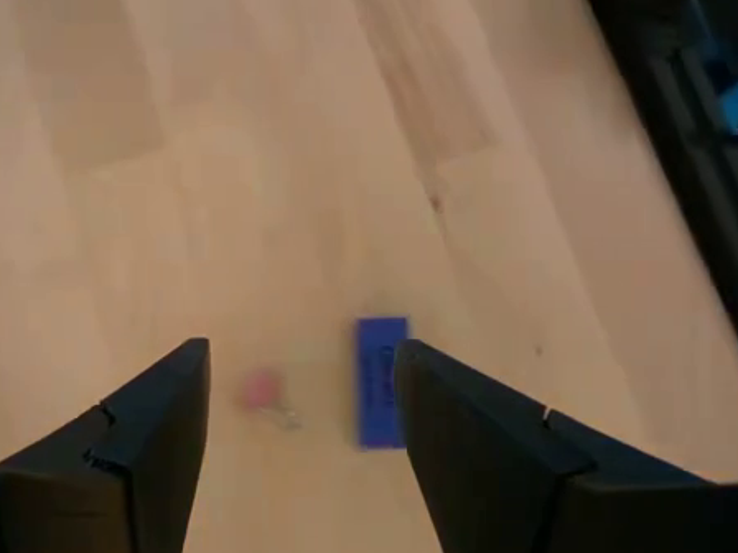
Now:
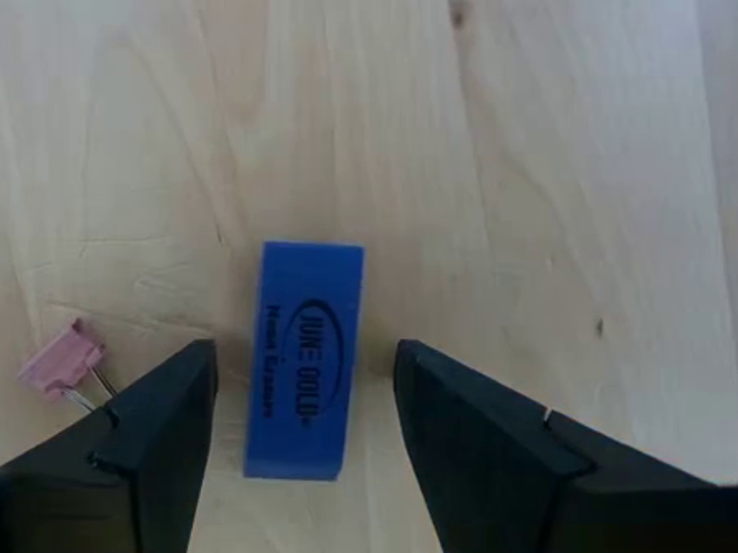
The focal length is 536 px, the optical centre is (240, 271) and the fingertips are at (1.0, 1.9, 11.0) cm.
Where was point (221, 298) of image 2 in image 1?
[337, 349]
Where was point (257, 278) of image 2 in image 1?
[355, 337]
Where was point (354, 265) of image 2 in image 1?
[402, 326]
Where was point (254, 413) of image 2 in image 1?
[361, 410]
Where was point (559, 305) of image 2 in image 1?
[514, 340]
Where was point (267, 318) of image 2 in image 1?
[365, 357]
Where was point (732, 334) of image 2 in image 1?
[609, 349]
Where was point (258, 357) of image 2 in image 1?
[361, 378]
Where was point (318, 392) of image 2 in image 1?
[393, 394]
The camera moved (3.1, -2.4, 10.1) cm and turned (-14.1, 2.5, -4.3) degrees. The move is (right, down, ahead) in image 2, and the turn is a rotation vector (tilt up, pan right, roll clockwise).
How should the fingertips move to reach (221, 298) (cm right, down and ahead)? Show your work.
Match in image 1: (337, 349)
Lens distortion: small
Without the rotation = (337, 349) rotated by (14.1, -2.5, 4.3) degrees = (311, 222)
Parallax in x = 311 - 221 = 90 px
Pixels from centre = 311 - 240 = 71 px
Depth = (focal length × move right - pixels from centre × move ahead) / parallax = (536 × 3.1 - 71 × 10.1) / 90 = (1661.6 - 717.1) / 90 = 944.5 / 90 = 10.5 cm
Right of the camera = (x - centre x) × depth / focal length = (221 - 240) × 10.5 / 536 = -0.4 cm
Down from the camera = (y - centre y) × depth / focal length = (298 - 271) × 10.5 / 536 = 0.5 cm
Offset = (right, down, depth) - fingertips = (-0.4, 0.5, 10.5) - (1.0, 1.9, 11.0) = (-1.4, -1.4, -0.5) cm
Between the fingers? maybe
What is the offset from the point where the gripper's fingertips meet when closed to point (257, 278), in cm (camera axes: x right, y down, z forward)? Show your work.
Match in image 1: (355, 337)
Lens distortion: small
Without the rotation = (355, 337) rotated by (14.1, -2.5, 4.3) degrees = (330, 212)
Parallax in x = 330 - 257 = 73 px
Pixels from centre = 330 - 240 = 90 px
Depth = (focal length × move right - pixels from centre × move ahead) / parallax = (536 × 3.1 - 90 × 10.1) / 73 = (1661.6 - 909) / 73 = 752.6 / 73 = 10.3 cm
Right of the camera = (x - centre x) × depth / focal length = (257 - 240) × 10.3 / 536 = 0.3 cm
Down from the camera = (y - centre y) × depth / focal length = (278 - 271) × 10.3 / 536 = 0.1 cm
Offset = (right, down, depth) - fingertips = (0.3, 0.1, 10.3) - (1.0, 1.9, 11.0) = (-0.7, -1.8, -0.7) cm
Between the fingers? no
